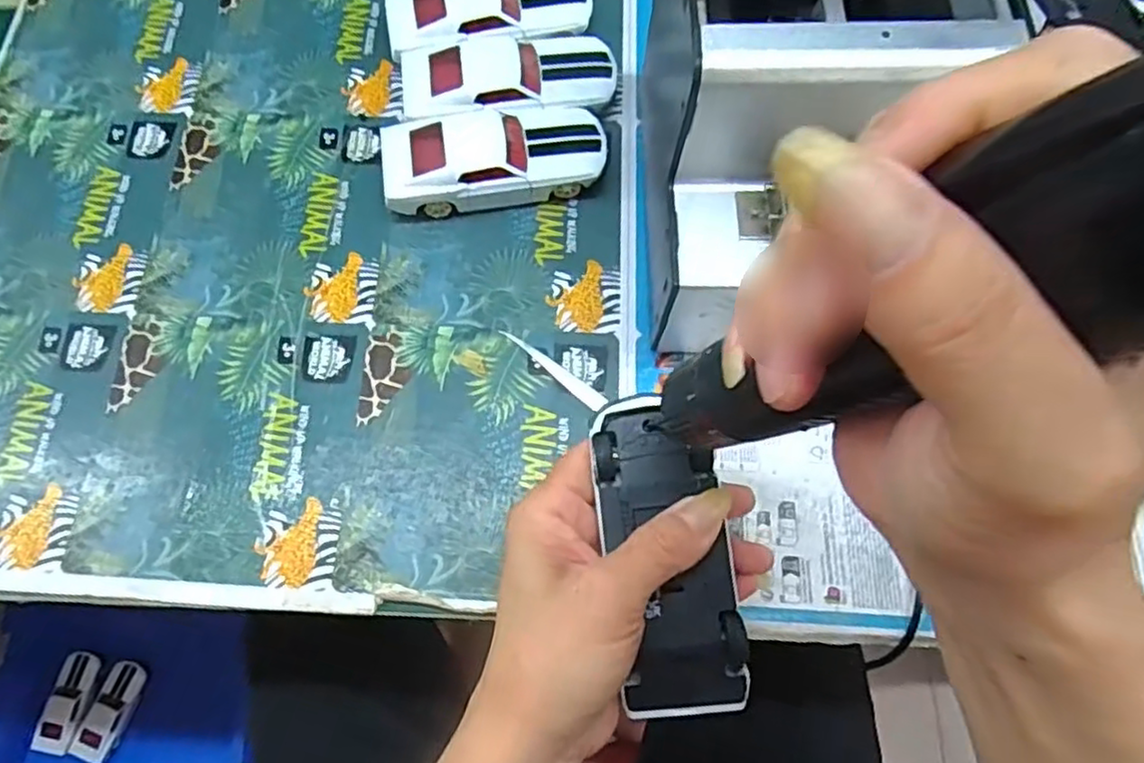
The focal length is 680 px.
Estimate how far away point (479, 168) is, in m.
0.381
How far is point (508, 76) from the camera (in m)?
0.398
